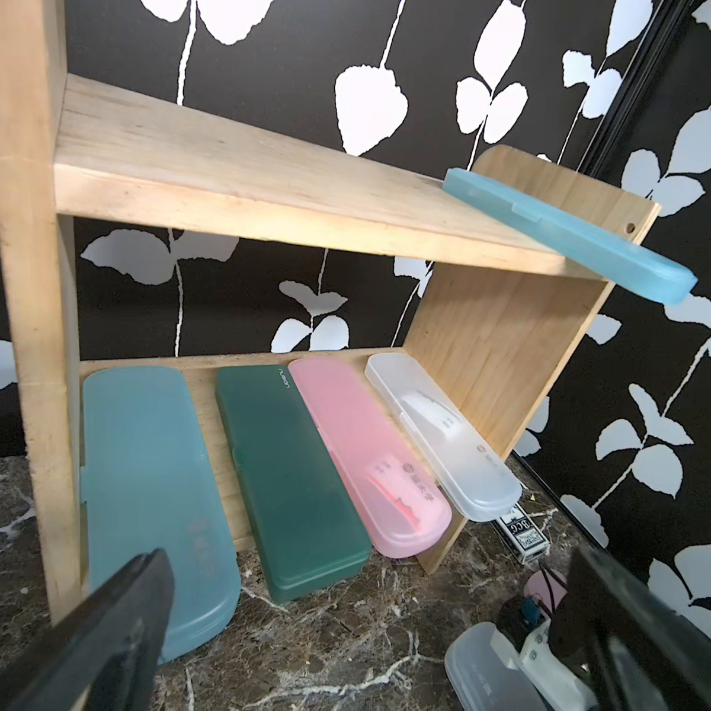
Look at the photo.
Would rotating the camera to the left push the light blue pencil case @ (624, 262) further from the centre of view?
yes

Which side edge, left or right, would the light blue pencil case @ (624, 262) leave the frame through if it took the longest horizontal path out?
left

